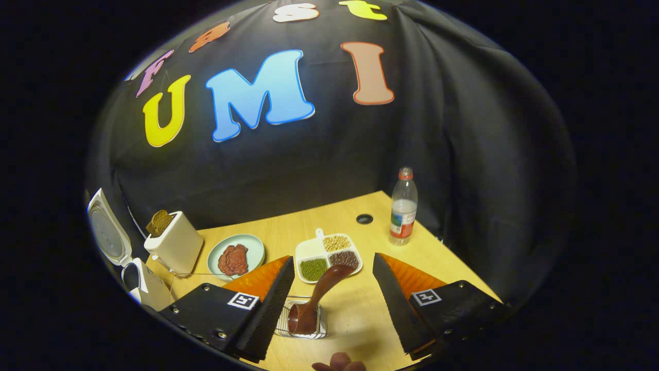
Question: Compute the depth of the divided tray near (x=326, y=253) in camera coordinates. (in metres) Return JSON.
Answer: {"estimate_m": 0.398}

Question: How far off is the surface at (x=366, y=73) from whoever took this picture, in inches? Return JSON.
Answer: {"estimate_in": 16.0}

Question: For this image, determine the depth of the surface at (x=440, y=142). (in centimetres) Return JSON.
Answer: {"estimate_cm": 48.8}

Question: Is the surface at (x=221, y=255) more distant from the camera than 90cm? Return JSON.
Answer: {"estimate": false}

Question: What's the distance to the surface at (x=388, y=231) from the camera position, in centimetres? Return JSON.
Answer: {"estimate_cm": 44.1}

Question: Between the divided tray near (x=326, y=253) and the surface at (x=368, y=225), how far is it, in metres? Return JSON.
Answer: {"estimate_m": 0.163}

